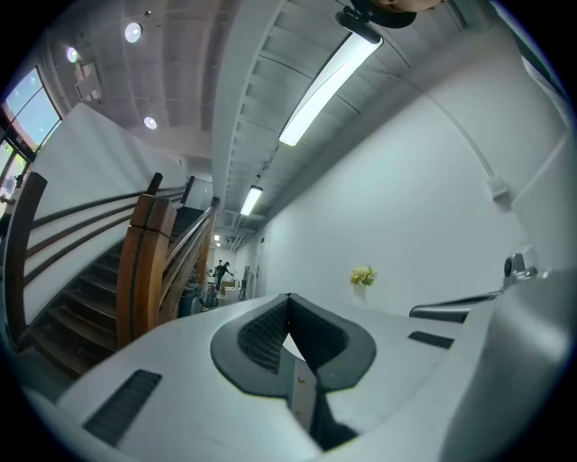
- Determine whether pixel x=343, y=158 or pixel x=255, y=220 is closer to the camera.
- The nearer one is pixel x=343, y=158.
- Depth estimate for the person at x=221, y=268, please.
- I'd say 400 cm.
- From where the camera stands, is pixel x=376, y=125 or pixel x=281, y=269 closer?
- That would be pixel x=376, y=125.
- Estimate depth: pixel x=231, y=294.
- Depth: 414 cm.
